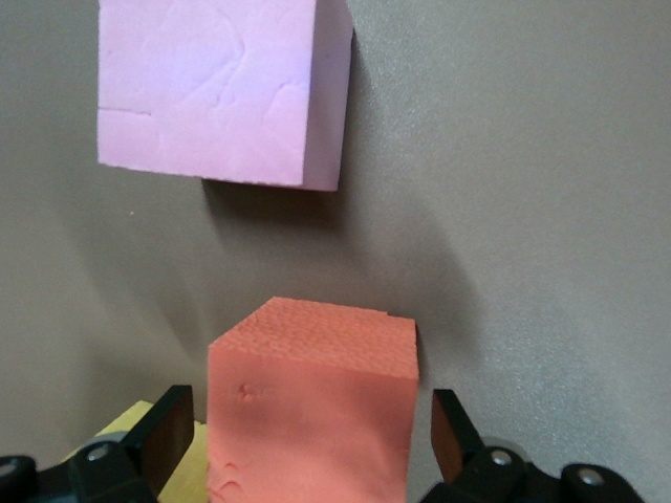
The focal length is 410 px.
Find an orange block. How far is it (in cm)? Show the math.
Location: (312, 379)
Endpoints: (208, 400), (414, 400)
Apparent size = 414 - 208 = 206 px
Physical size ~ 5.8 cm
Distance = focal length * physical size / apparent size = 410 * 5.8 / 206 = 11.5 cm
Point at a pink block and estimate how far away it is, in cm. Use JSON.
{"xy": [220, 89], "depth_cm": 10.4}
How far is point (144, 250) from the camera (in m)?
0.180
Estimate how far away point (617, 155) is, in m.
0.145
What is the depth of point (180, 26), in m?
0.103
